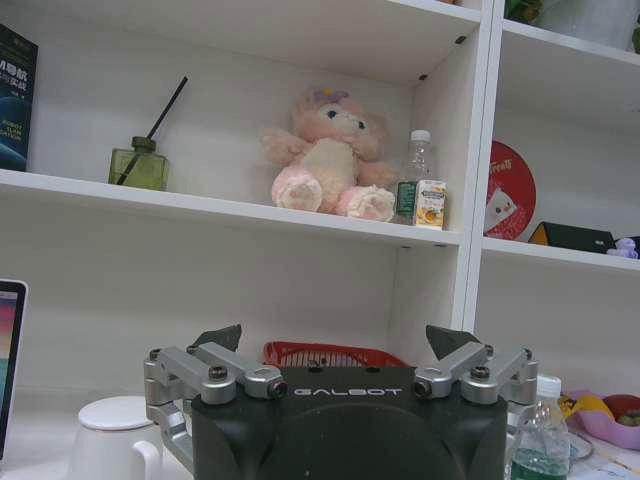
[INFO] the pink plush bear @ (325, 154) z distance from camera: 0.675 m
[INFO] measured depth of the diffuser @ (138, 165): 0.688 m
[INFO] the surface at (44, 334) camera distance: 0.686 m
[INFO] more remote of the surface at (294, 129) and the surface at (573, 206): the surface at (573, 206)
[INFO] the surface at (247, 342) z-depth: 0.750 m
